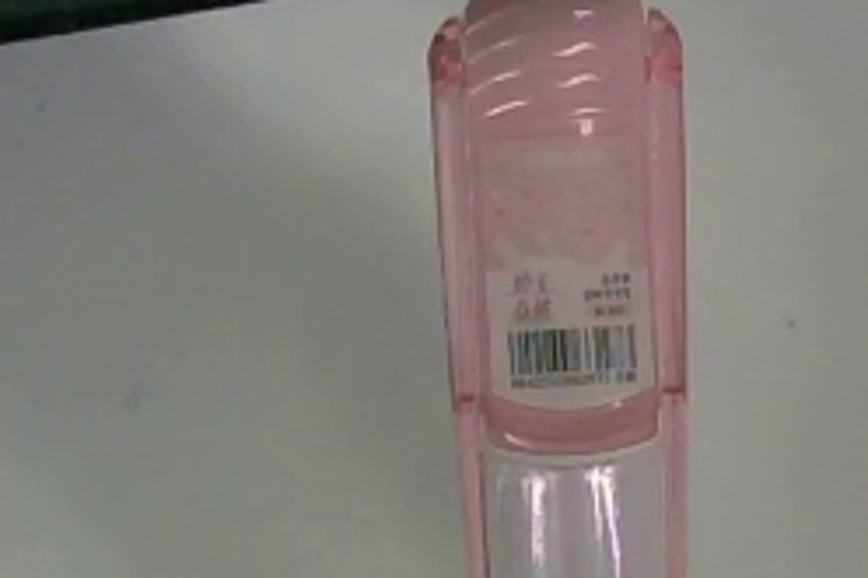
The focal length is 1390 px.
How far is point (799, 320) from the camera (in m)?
0.270
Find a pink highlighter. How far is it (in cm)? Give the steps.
Pixel: (554, 78)
Opposite edges: (452, 386), (683, 379)
Span in pixels = √((683 - 452)² + (386 - 379)²) = 231 px
Actual span ≈ 2.5 cm
Depth = focal length × actual span / span in pixels = 1390 × 2.5 / 231 = 15.0 cm
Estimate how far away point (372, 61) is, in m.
0.310
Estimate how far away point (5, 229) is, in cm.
32.7
